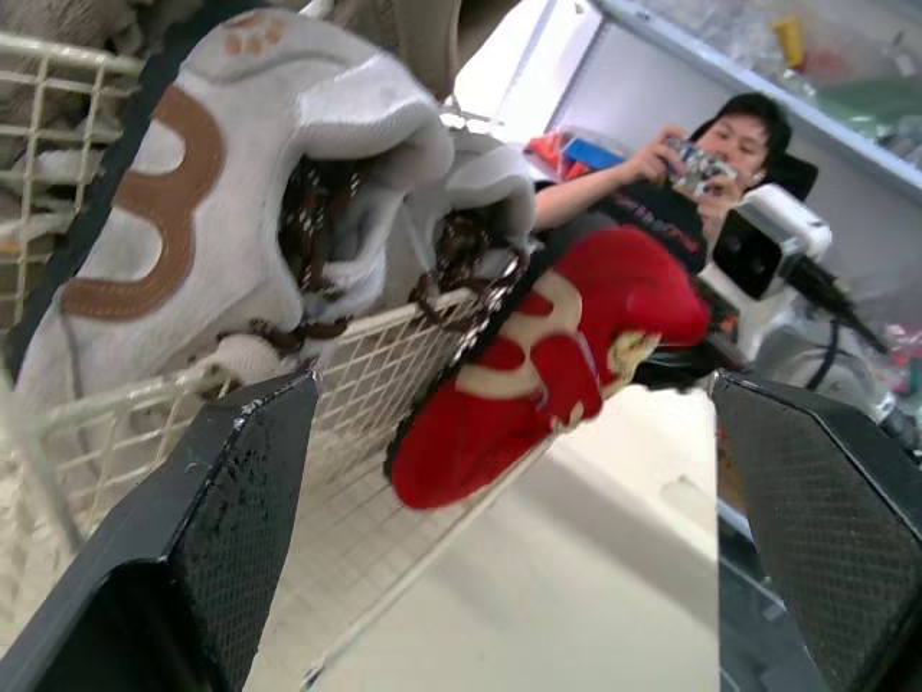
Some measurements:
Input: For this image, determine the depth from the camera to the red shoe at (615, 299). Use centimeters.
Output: 23.6
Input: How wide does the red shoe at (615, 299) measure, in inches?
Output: 2.2
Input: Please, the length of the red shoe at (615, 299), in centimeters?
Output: 16.1
